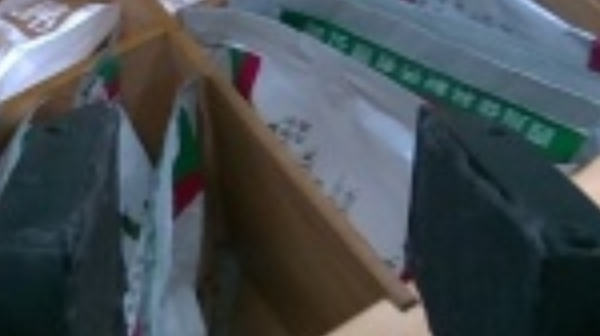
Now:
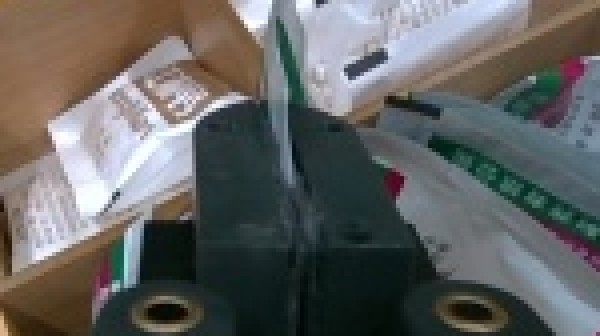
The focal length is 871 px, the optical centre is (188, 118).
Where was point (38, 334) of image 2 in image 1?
out of view
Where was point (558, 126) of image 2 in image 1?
[407, 2]
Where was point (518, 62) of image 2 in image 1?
out of view
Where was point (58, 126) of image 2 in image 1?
out of view
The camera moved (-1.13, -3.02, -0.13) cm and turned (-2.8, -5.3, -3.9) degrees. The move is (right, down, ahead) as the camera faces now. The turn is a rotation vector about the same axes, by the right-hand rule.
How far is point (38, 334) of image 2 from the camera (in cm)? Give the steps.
Match in image 1: out of view, so can't triangulate
Depth ≈ 17.3 cm
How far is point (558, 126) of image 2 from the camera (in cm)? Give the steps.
Match in image 1: (407, 2)
Lens distortion: small
Corrected for the turn = (407, 2) rotated by (2.8, 5.3, 3.9) degrees = (506, -27)
Parallax in y = -27 - 126 = -153 px
Pixels from centre = -27 - 118 = -145 px
Depth = (focal length × move down - pixels from centre × move ahead) / parallax = (871 × (-3.02) - (-145) × (-0.13)) / (-153) = (-2630.42 - 18.85) / (-153) = -2649.27 / (-153) = 17.3 cm
